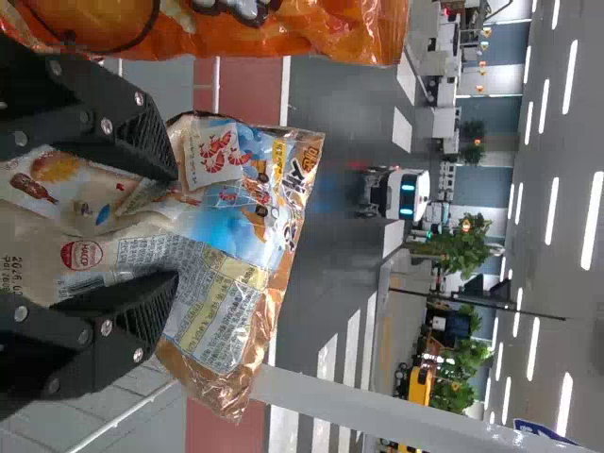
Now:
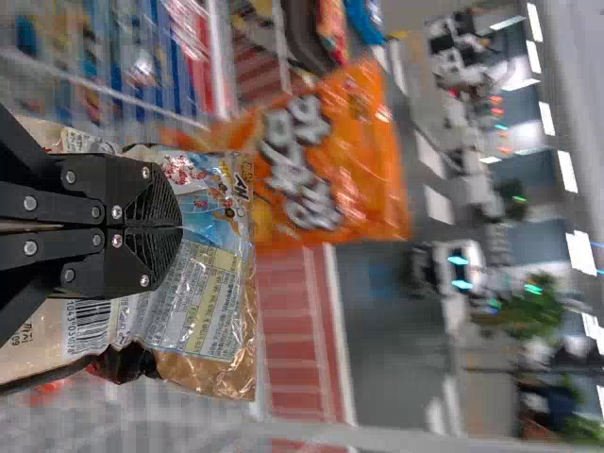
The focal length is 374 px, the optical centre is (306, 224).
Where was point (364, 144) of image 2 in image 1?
out of view
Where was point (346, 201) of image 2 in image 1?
out of view
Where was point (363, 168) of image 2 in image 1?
out of view
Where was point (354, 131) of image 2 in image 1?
out of view
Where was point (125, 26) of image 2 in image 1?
out of view
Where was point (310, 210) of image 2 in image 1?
out of view
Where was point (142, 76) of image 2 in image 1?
out of view
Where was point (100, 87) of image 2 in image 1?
out of view
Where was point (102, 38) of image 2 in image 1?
out of view
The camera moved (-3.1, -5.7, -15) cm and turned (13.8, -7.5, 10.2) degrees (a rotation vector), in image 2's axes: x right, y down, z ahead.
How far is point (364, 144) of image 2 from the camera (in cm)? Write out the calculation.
Match in image 1: out of view, so can't triangulate
Estimated depth ≈ 31.0 cm
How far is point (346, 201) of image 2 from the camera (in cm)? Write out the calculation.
Match in image 1: out of view, so can't triangulate
Estimated depth ≈ 31.7 cm
